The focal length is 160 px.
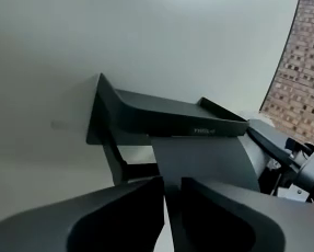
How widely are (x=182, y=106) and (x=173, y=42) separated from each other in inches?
3.63

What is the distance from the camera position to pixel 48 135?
0.618 feet

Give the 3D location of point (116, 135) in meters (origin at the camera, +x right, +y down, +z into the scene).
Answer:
(-0.056, 0.013, 0.227)

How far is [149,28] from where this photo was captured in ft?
0.590

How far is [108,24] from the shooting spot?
160mm

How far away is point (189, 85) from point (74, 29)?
0.174m

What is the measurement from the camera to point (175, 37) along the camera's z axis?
0.200 metres

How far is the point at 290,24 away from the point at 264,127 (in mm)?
335

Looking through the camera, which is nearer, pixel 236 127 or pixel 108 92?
pixel 108 92

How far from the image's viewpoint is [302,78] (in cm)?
146.2

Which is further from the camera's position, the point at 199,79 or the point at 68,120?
the point at 199,79

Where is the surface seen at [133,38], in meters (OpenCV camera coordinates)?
(-0.029, -0.103, 0.179)

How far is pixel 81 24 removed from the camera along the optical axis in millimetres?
148

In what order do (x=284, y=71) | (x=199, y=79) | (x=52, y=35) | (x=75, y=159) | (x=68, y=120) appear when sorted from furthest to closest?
(x=284, y=71), (x=199, y=79), (x=75, y=159), (x=68, y=120), (x=52, y=35)

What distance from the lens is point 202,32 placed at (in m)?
0.212

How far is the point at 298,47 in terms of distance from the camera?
1473 mm

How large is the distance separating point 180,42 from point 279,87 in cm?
213.0

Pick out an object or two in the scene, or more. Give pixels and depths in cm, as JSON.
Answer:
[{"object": "holder", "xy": [150, 115], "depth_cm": 13.7}]
